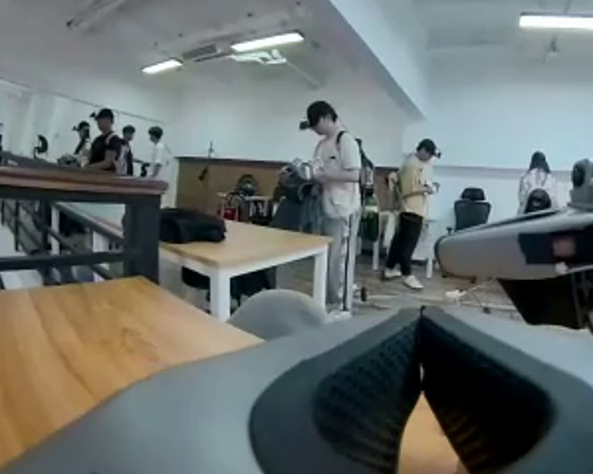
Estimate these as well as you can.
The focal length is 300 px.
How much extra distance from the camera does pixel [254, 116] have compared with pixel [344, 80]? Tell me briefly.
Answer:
Roughly 0.91 meters.
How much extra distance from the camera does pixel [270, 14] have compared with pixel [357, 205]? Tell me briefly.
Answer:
Roughly 1.33 meters.
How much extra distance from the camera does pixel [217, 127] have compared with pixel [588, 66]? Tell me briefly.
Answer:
Roughly 3.47 meters.
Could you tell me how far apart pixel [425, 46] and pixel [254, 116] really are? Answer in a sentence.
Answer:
That's roughly 3.18 meters.
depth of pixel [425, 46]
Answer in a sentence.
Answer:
It's roughly 3.06 meters from the lens.
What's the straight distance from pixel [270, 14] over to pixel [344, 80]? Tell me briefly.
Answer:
1.49 meters or so.
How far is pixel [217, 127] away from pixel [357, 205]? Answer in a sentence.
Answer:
My estimate is 4.39 meters.
